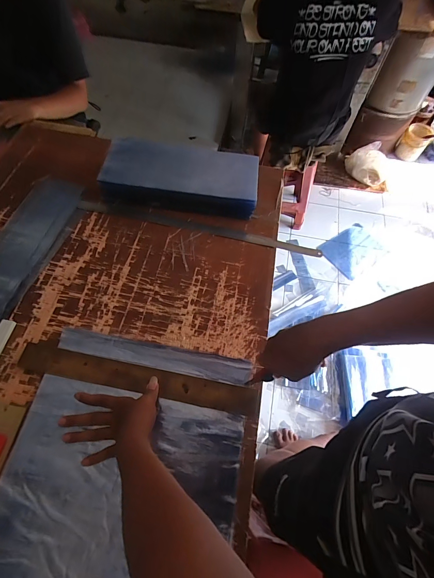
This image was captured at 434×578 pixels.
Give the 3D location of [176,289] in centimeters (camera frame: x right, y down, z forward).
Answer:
(-8.9, 0.1, 64.8)

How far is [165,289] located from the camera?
2.119 ft

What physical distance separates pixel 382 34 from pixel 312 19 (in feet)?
1.04

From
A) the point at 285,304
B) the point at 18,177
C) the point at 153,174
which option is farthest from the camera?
the point at 285,304

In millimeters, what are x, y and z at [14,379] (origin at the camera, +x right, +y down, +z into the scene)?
(-370, 166, 537)

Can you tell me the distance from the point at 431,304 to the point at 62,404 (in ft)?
1.93

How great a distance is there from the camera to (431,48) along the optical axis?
1567 mm

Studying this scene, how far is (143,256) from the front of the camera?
68.3 centimetres

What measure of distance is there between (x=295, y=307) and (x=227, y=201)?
104.8 cm

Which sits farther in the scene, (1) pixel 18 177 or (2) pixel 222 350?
(1) pixel 18 177

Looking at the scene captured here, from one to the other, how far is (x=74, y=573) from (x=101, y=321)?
385 millimetres

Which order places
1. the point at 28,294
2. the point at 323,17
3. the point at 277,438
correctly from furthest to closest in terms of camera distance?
1. the point at 277,438
2. the point at 323,17
3. the point at 28,294

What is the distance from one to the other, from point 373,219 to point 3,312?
2.11 metres

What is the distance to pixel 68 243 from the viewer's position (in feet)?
2.27

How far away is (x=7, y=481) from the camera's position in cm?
45.9

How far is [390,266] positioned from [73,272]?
5.809ft

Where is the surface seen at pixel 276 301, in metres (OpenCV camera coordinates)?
(0.333, 0.068, 1.653)

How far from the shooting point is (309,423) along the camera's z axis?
1.36 metres

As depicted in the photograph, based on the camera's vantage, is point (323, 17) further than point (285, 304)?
No

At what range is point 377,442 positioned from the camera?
1.231 ft

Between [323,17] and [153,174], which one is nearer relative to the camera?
[153,174]

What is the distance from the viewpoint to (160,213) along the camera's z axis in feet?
2.42

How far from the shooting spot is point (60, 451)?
48.1cm
